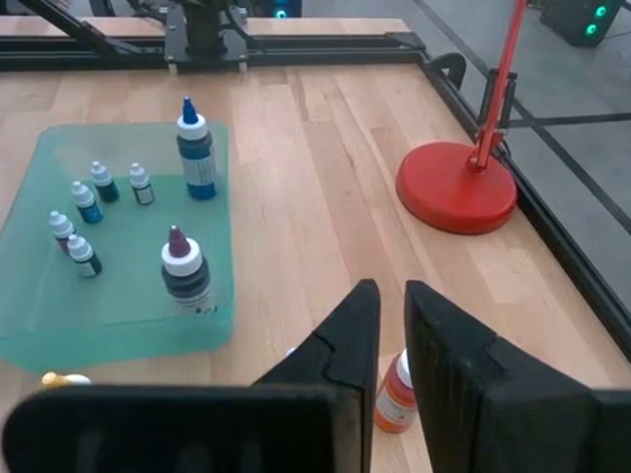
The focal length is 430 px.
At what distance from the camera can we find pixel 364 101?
664mm

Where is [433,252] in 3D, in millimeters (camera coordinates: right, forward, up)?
(129, 461, -18)

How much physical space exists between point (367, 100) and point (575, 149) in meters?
2.139

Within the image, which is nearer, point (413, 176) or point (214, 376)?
point (214, 376)

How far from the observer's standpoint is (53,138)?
0.457m

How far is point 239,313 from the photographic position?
1.308 feet

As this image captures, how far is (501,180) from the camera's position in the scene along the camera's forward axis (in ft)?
1.667

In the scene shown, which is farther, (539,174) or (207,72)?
(539,174)

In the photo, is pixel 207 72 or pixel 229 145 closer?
pixel 229 145

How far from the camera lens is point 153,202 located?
1.605ft

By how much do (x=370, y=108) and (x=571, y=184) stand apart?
1.869 m

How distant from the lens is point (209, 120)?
1.977ft

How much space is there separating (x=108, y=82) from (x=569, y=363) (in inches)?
27.35

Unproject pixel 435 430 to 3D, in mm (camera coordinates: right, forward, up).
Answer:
(23, 79, -36)

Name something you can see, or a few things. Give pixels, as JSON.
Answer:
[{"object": "tray", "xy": [75, 327]}]

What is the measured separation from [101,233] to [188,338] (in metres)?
0.183

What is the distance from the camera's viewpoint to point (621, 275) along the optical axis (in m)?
1.688

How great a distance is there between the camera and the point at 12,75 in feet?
2.105
